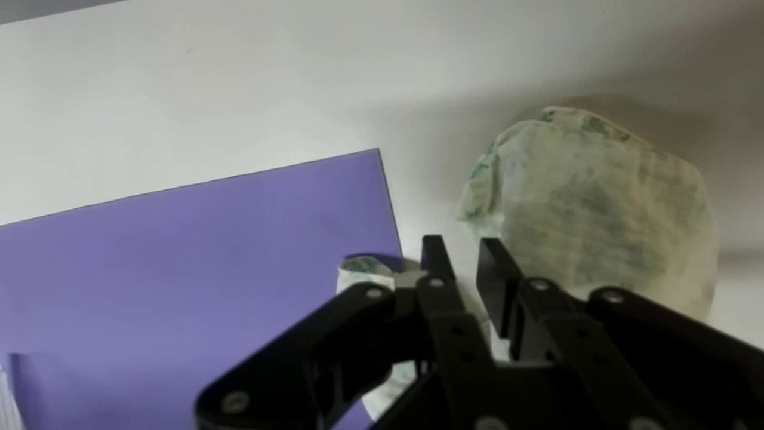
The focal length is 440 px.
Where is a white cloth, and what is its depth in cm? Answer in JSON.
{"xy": [597, 209], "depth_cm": 17.8}
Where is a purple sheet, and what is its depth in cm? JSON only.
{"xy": [197, 257], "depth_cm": 23.9}
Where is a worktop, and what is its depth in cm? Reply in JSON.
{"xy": [268, 107], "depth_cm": 21.8}
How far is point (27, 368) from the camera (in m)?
0.27
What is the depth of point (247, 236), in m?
0.23
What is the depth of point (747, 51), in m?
0.19
